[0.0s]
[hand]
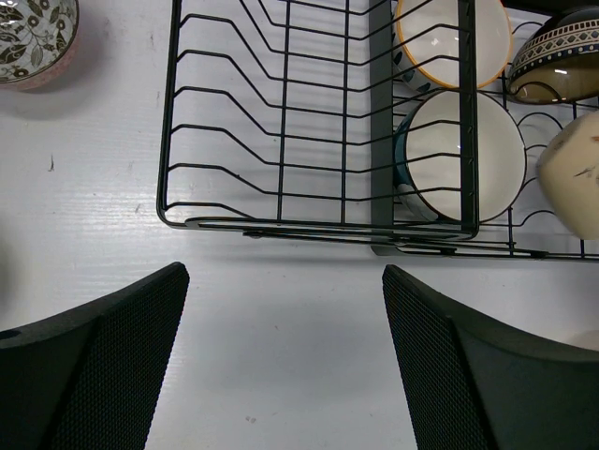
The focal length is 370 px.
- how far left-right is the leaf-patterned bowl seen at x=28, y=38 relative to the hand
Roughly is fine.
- 23 cm left
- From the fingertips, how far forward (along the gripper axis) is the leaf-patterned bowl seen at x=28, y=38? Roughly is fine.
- Approximately 24 cm
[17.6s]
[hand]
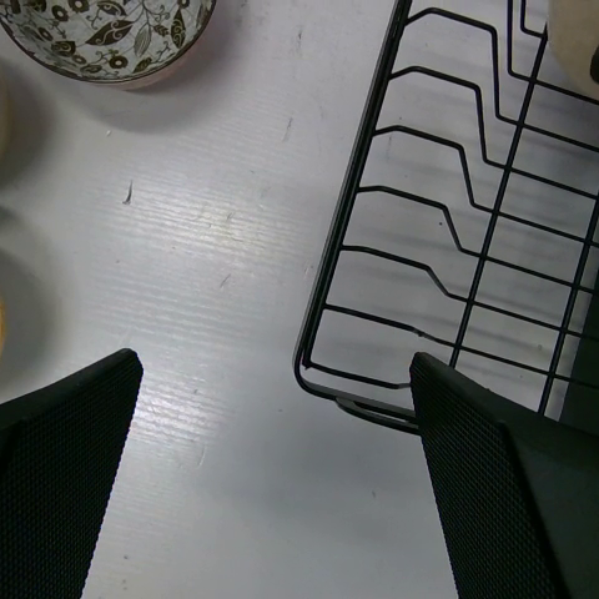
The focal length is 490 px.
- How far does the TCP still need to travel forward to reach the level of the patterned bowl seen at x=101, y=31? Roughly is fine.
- Approximately 23 cm
